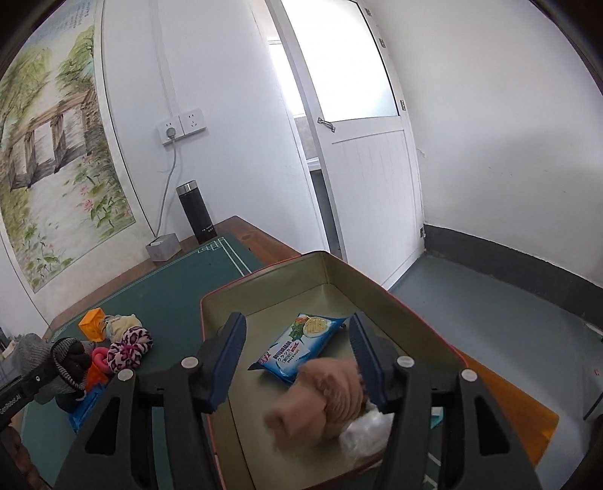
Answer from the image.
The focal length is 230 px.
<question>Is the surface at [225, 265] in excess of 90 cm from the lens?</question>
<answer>No</answer>
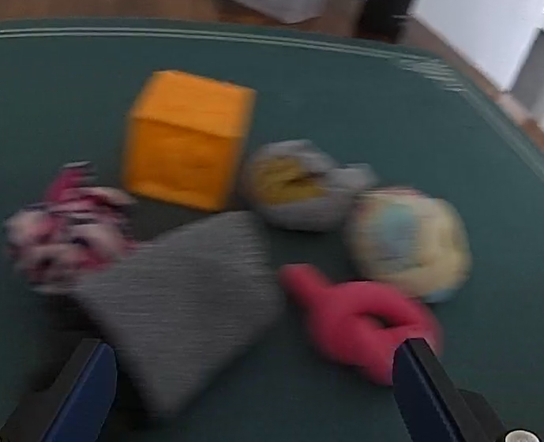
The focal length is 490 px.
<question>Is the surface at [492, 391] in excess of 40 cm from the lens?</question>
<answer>No</answer>
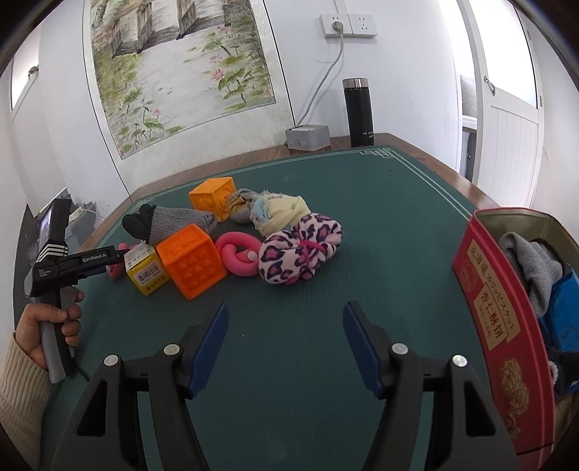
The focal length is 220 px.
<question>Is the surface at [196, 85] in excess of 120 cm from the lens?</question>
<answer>No</answer>
